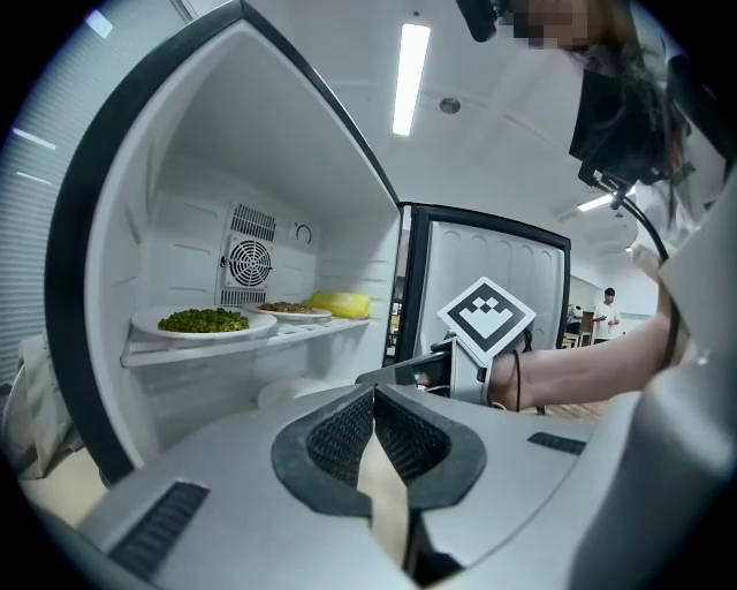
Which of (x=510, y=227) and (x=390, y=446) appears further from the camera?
(x=510, y=227)

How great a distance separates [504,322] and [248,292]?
0.363 meters

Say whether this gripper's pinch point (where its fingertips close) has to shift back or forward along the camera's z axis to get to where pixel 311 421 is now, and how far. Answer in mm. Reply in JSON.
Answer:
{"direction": "back", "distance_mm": 47}

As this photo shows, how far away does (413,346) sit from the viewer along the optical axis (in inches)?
13.13

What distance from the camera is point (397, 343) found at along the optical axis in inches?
13.32

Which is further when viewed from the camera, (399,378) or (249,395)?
(249,395)

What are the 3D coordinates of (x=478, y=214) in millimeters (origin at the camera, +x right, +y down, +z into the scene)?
(225, -169, 309)

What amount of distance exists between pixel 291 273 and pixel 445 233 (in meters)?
0.338

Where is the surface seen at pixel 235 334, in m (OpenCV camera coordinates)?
(-0.108, 0.031, 0.118)

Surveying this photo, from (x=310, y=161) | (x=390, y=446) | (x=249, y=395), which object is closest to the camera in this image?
(x=390, y=446)

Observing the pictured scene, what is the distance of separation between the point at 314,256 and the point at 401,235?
21.6 centimetres

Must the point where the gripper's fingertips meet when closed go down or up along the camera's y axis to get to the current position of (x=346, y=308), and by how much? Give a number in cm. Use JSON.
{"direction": "up", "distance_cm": 3.0}

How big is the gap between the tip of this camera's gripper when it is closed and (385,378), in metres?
0.077

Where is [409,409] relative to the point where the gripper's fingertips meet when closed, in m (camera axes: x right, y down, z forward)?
(0.011, 0.001, -0.036)

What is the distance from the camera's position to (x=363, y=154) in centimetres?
18.9

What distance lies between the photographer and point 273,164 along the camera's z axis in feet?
0.638

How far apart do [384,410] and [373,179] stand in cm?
28.4

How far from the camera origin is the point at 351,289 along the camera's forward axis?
0.382 m

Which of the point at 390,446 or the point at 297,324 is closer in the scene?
the point at 390,446

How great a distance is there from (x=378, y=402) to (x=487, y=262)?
351 mm

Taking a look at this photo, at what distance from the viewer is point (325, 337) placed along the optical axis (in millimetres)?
406

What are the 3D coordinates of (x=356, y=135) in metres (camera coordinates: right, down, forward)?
(-0.017, -0.194, 0.166)

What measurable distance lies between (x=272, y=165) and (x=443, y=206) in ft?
1.053

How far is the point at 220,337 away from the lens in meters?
0.108

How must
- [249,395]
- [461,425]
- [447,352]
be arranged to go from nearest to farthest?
[461,425], [447,352], [249,395]

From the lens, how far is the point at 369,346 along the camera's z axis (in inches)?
14.30

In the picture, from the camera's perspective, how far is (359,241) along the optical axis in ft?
1.233
